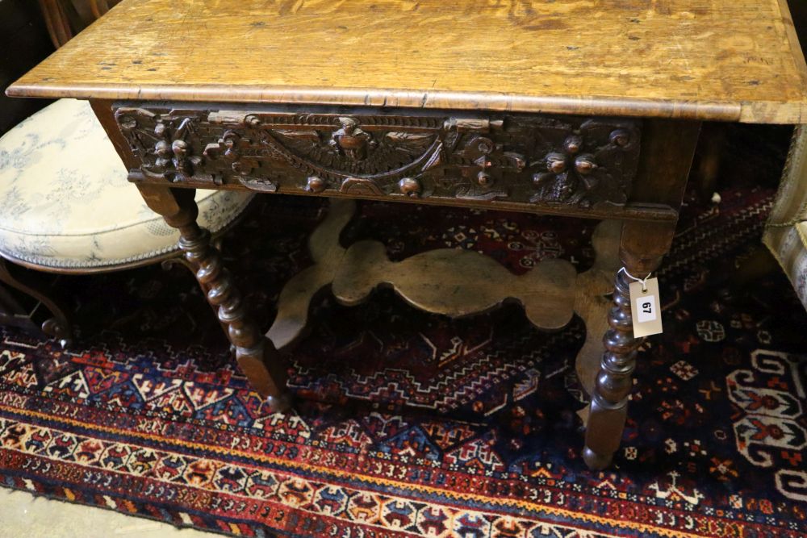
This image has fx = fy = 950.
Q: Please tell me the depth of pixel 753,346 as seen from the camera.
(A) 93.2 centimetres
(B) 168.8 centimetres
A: B
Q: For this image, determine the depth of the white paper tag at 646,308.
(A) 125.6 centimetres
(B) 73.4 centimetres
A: A
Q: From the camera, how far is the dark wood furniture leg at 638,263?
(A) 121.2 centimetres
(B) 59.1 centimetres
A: A
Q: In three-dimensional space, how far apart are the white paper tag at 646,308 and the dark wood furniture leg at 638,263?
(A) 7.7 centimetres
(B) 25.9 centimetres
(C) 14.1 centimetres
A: A
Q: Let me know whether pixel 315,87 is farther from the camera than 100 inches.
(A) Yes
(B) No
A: B
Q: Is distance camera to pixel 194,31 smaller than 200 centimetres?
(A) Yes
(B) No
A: A
